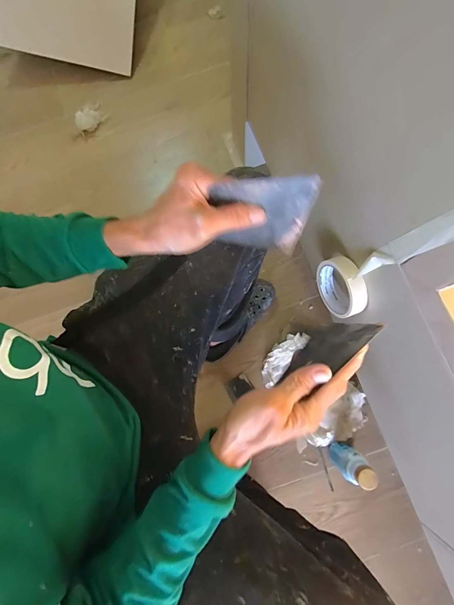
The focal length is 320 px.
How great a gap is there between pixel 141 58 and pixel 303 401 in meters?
1.209

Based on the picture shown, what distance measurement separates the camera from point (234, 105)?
101.8 cm

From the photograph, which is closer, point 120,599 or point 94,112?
point 120,599

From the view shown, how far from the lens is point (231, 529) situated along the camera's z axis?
1.274 feet

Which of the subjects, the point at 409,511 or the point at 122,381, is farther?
the point at 409,511

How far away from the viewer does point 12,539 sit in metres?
0.245

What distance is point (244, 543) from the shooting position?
0.381 metres

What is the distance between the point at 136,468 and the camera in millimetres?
406

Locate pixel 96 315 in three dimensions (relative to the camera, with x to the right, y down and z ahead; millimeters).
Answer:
(-185, 19, 454)

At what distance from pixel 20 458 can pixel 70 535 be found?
10.4 centimetres

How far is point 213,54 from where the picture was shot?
1.037 metres

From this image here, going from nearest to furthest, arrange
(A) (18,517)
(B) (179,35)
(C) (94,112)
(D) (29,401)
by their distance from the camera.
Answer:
(A) (18,517) < (D) (29,401) < (C) (94,112) < (B) (179,35)

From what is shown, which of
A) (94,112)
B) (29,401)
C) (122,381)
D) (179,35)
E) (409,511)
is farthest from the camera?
(179,35)

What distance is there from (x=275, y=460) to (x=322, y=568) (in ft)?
1.229

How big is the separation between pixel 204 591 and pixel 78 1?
1.683 meters

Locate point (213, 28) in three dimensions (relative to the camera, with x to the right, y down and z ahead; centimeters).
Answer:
(-4.6, -92.0, 107.2)

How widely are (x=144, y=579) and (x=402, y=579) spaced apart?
2.344ft

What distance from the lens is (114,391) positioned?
0.420 meters

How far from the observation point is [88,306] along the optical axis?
18.91 inches

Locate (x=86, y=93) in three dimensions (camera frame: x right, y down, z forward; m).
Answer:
(-0.442, -0.658, 1.004)

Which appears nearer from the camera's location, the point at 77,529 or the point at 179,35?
the point at 77,529

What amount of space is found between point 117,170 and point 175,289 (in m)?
0.759

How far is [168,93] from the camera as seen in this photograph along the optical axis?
0.990 metres
